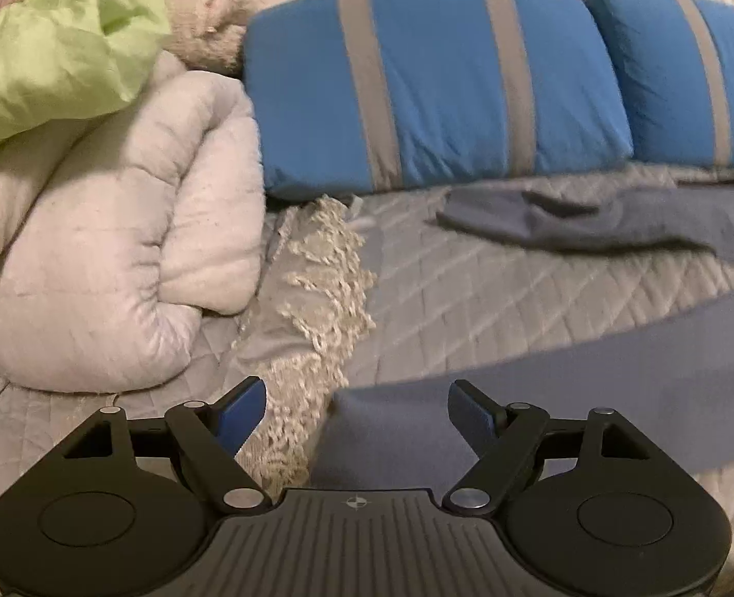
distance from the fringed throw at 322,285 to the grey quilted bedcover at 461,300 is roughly 5.6 in
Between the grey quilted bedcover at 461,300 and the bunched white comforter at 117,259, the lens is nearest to the bunched white comforter.
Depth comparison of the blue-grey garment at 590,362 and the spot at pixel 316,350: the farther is the spot at pixel 316,350.
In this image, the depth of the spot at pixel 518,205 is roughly 17.8 in.
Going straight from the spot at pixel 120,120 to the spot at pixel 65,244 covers 5.5 in.
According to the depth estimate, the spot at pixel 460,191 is 19.6 in from the camera.
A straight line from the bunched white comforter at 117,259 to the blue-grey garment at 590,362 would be 15.5 in long.
